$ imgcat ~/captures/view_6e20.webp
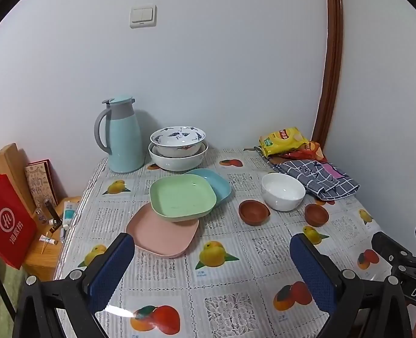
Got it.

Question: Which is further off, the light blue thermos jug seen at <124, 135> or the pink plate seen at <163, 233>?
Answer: light blue thermos jug

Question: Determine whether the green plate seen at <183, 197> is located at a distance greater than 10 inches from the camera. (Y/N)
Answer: Y

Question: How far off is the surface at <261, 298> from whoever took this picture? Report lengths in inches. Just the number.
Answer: 10.0

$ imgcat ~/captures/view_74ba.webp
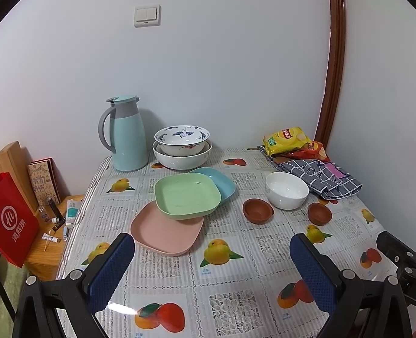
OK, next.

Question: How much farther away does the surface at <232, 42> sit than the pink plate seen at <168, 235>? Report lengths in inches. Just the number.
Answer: 7.2

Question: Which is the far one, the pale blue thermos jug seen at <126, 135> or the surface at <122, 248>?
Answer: pale blue thermos jug seen at <126, 135>

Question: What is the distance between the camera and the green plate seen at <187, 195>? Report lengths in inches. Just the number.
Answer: 17.0

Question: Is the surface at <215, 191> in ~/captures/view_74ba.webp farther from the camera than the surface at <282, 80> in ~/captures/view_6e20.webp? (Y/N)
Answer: N

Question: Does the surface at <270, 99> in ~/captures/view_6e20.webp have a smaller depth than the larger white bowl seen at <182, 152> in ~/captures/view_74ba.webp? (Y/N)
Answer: N

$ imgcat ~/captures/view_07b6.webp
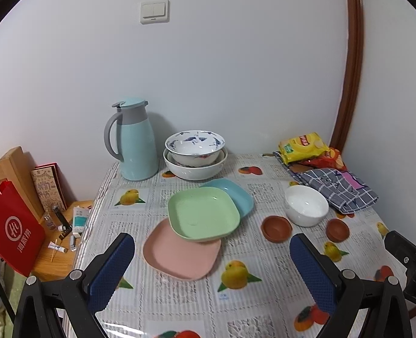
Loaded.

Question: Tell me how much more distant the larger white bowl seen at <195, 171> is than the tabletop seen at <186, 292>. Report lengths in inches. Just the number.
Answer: 8.5

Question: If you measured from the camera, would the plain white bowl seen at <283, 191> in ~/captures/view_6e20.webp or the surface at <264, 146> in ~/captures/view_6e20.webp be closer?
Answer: plain white bowl seen at <283, 191> in ~/captures/view_6e20.webp

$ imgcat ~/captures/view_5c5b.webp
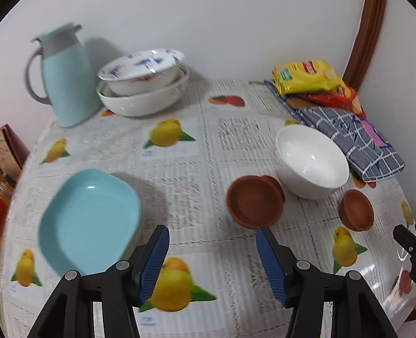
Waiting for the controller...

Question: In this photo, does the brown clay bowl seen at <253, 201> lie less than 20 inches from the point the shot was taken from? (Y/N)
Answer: Y

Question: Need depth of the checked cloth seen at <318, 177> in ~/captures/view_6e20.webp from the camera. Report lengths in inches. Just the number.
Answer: 21.5

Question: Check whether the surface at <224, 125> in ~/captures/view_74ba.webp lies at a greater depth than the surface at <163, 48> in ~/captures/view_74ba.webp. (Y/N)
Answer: Y

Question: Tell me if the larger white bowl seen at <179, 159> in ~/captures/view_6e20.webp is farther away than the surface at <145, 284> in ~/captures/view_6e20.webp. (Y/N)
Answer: Y

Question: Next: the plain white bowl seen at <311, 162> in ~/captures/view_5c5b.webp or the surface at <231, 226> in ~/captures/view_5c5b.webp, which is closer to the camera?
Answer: surface at <231, 226> in ~/captures/view_5c5b.webp

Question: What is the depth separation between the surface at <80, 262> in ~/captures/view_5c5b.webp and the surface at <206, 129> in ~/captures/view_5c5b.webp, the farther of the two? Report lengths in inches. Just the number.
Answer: 6.3

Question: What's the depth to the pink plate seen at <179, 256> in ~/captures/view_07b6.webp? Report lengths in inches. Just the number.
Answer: 13.2

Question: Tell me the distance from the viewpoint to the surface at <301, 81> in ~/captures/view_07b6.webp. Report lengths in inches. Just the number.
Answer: 23.4

